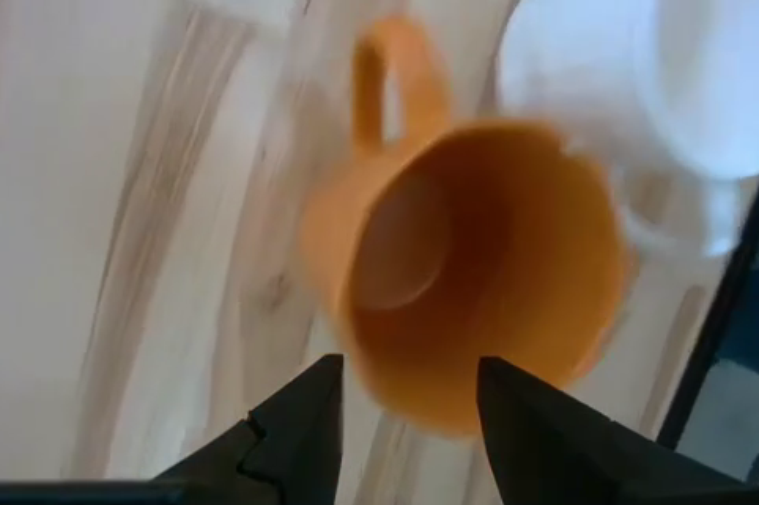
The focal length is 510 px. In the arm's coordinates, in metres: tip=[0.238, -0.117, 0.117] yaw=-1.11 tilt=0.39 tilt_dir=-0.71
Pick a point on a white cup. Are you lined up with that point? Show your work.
White cup: at (685, 85)
Where the gripper would land: (294, 283)
Error right in the picture ≈ 0.101 m
Error up in the picture ≈ 0.069 m
Picture right, in the arm's axes = (cos(yaw), sin(yaw)) = (cos(-1.11), sin(-1.11)) = (0.445, -0.896)
Picture up, in the arm's axes = (-sin(yaw), cos(yaw)) = (0.896, 0.445)
Move = error right × picture right + error up × picture up = 0.101 × (0.445, -0.896) + 0.069 × (0.896, 0.445) = (0.107, -0.060) m
Target = tip + move = (0.238, -0.117) + (0.107, -0.060) = (0.345, -0.177) m
Distance to move = √(0.107² + (-0.060)²) = 0.123 m
Lined up (within 0.02 m)? 0.123 ≥ 0.02, so no
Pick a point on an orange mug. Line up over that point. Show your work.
Orange mug: at (465, 252)
Where the gripper would land: (294, 283)
Error right in the picture ≈ 0.071 m
Error up in the picture ≈ 0.012 m
Picture right, in the arm's axes = (cos(yaw), sin(yaw)) = (cos(-1.11), sin(-1.11)) = (0.445, -0.896)
Picture up, in the arm's axes = (-sin(yaw), cos(yaw)) = (0.896, 0.445)
Move = error right × picture right + error up × picture up = 0.071 × (0.445, -0.896) + 0.012 × (0.896, 0.445) = (0.042, -0.058) m
Target = tip + move = (0.238, -0.117) + (0.042, -0.058) = (0.280, -0.175) m
Distance to move = √(0.042² + (-0.058)²) = 0.072 m
Lined up to begin with (within 0.02 m)? 0.072 ≥ 0.02, so no
